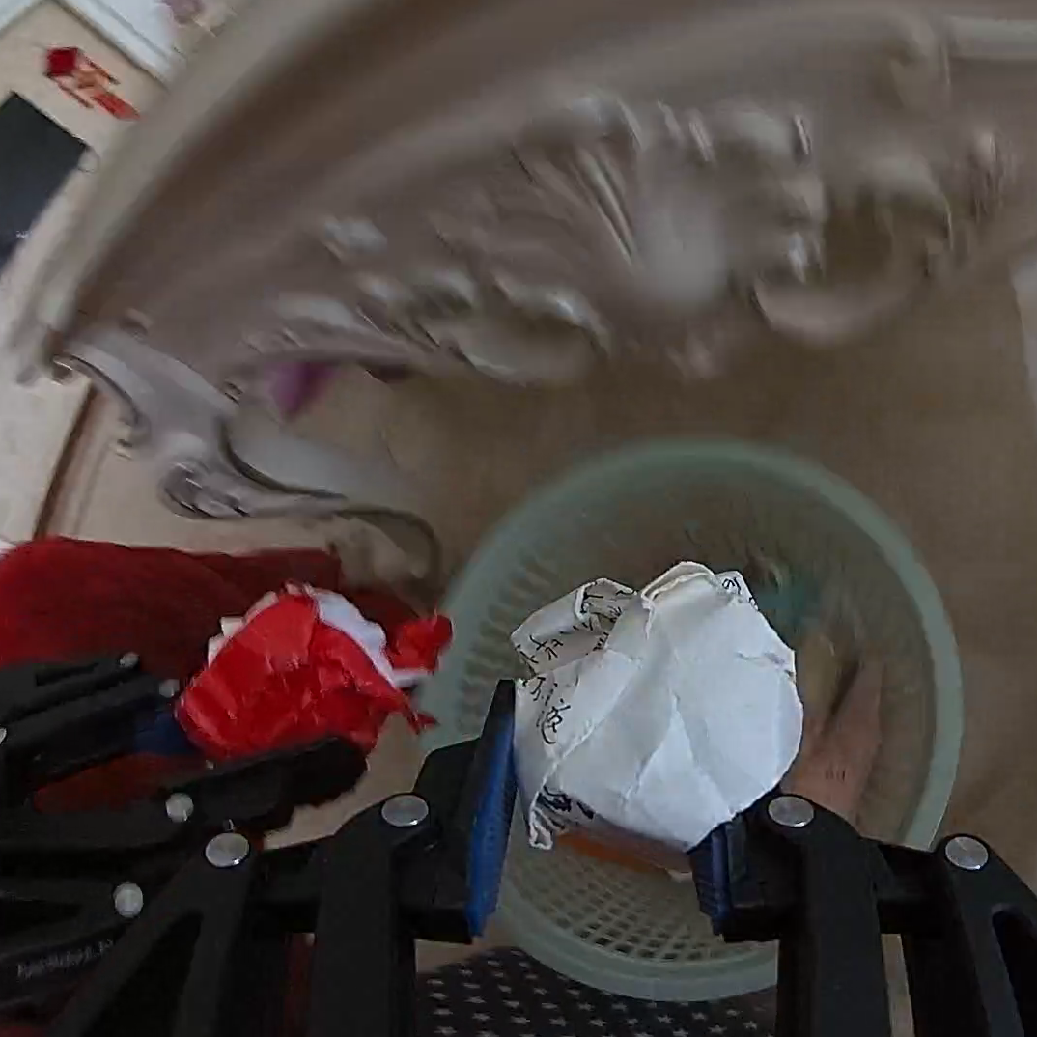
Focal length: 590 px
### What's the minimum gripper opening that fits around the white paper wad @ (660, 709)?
About 4.9 centimetres.

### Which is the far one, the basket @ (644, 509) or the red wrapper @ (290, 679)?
The basket.

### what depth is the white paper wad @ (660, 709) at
About 8.9 centimetres.

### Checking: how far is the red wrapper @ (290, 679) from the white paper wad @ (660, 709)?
About 9.1 centimetres.

